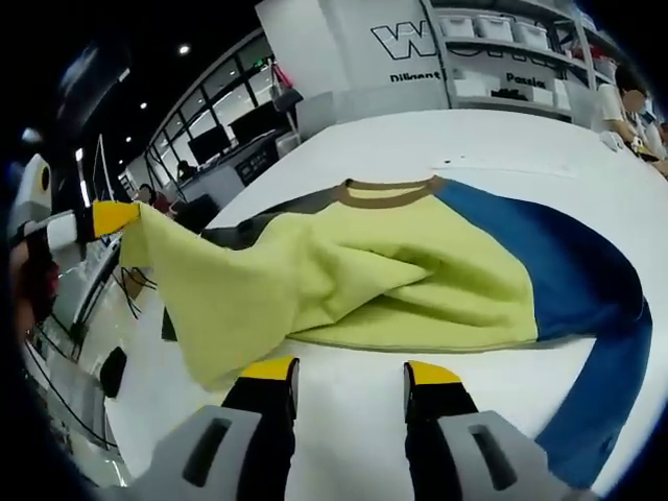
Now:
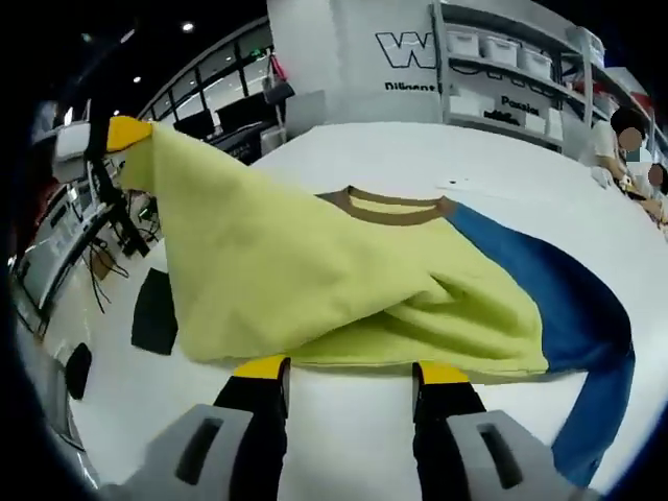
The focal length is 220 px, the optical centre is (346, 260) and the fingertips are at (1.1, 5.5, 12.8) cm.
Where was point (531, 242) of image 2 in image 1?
[524, 207]
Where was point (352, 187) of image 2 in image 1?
[350, 179]
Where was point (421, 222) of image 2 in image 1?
[410, 202]
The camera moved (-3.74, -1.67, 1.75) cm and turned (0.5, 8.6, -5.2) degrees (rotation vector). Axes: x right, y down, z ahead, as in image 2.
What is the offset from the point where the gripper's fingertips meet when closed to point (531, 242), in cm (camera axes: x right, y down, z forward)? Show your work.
In image 1: (524, 207)
Lens distortion: too large to triangulate
Depth by eye: about 17.4 cm
Right of the camera: about 19.9 cm
Down from the camera: about -1.9 cm
Offset = (right, down, depth) - fingertips = (19.9, -1.9, 17.4) - (1.1, 5.5, 12.8) = (18.8, -7.4, 4.6) cm
Between the fingers? no
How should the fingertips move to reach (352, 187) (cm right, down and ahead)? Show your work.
In image 1: (350, 179)
Lens distortion: small
With the camera's turn undone = (350, 179) rotated by (-0.5, -8.6, 5.2) degrees = (324, 180)
Disparity in x = 324 - 352 = -28 px
Pixels from centre = 324 - 346 = -22 px
Depth = (focal length * move right - pixels from centre * move ahead) / disparity = (220 * (-3.74) - (-22) * 1.75) / (-28) = (-822.8 - (-38.5)) / (-28) = -784.3 / (-28) = 28.0 cm
Right of the camera: about 0.8 cm
Down from the camera: about -9.7 cm
Offset = (right, down, depth) - fingertips = (0.8, -9.7, 28.0) - (1.1, 5.5, 12.8) = (-0.3, -15.2, 15.2) cm
Between the fingers? no
